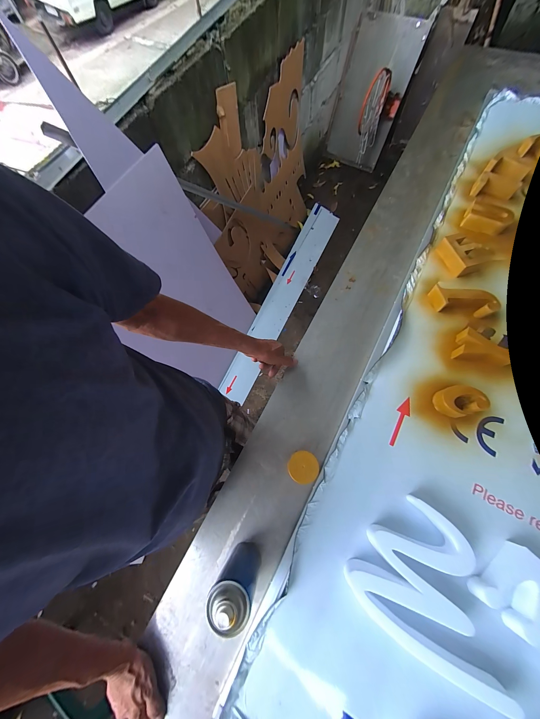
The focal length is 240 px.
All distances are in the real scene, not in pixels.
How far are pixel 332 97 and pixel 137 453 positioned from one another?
2573 mm

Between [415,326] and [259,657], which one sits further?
[415,326]

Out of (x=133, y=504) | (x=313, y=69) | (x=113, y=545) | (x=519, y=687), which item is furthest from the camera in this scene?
(x=313, y=69)

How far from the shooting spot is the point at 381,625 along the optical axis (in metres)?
0.405

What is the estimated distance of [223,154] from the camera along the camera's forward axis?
3.324 ft

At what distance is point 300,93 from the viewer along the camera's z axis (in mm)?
1364

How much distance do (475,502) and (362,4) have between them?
274.0cm

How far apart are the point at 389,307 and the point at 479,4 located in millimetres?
2215

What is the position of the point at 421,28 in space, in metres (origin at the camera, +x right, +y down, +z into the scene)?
(0.908, -1.986, 1.467)

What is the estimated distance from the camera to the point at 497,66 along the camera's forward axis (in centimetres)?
107.5

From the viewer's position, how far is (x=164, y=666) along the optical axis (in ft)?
1.479

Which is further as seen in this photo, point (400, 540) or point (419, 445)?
point (419, 445)

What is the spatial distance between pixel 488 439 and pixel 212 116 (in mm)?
1322

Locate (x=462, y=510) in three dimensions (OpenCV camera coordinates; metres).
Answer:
(0.381, 0.300, 0.484)

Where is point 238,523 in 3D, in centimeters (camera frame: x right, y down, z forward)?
(-6.8, 35.2, 52.5)

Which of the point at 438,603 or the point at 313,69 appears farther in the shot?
the point at 313,69

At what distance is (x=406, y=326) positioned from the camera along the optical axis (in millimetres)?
618

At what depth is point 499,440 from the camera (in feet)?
1.723

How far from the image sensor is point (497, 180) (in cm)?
75.3

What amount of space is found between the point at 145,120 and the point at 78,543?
1008mm

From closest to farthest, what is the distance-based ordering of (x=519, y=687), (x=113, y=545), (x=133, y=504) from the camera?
(x=113, y=545) < (x=133, y=504) < (x=519, y=687)

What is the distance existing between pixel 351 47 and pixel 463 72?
1016 millimetres

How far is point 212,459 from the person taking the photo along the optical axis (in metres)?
0.380
